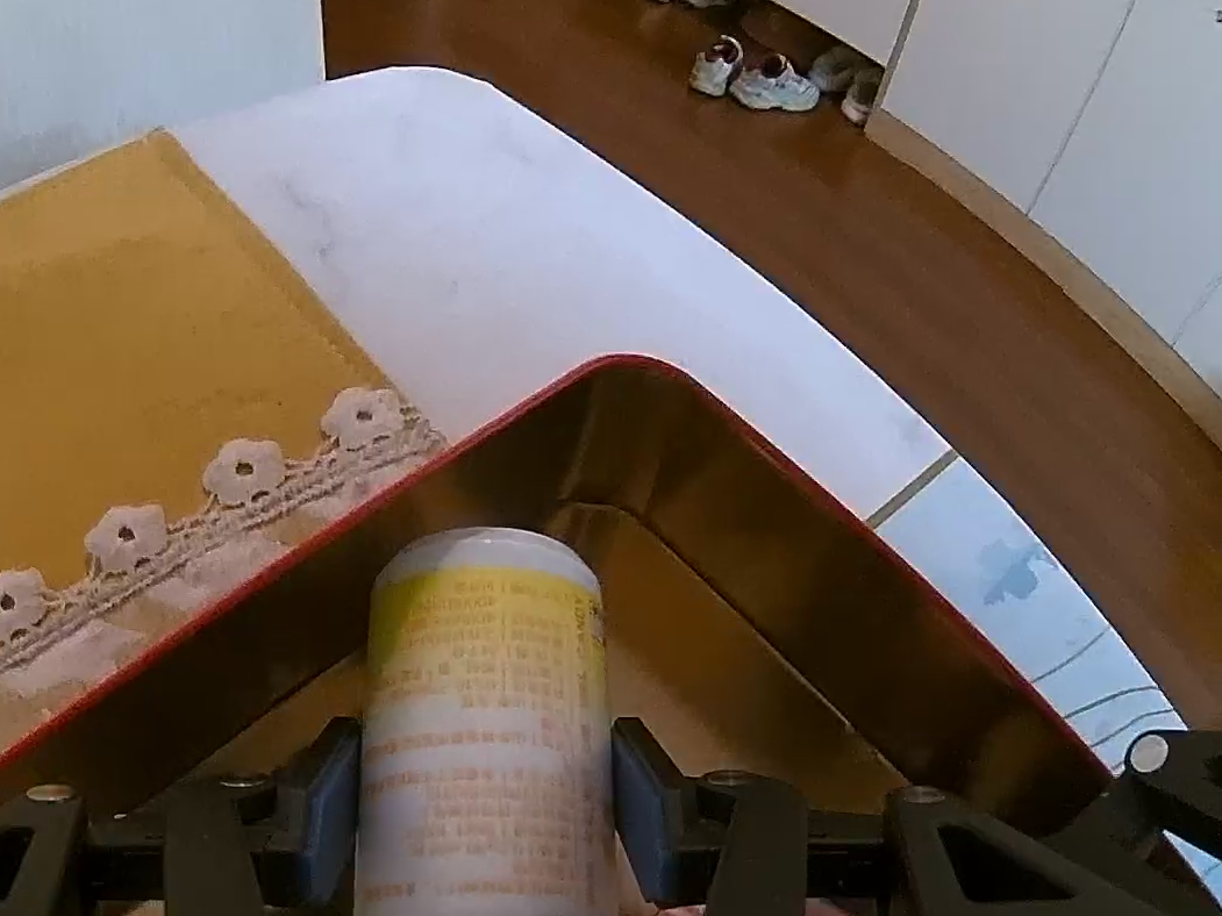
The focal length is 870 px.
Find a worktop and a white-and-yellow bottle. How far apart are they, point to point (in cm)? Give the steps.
Worktop: at (516, 220), depth ≈ 28.7 cm
White-and-yellow bottle: at (483, 742), depth ≈ 12.3 cm
Gap across the image ≈ 13.8 cm
Depth gap = 28.7 - 12.3 = 16.4 cm
Distance = √(gap across the image² + depth gap²) = √(13.8² + 16.4²) = 21.4 cm
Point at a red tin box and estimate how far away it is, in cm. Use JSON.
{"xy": [879, 556], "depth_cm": 14.6}
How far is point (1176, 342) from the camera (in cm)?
127.0
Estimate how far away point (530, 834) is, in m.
0.118
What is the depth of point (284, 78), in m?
1.036
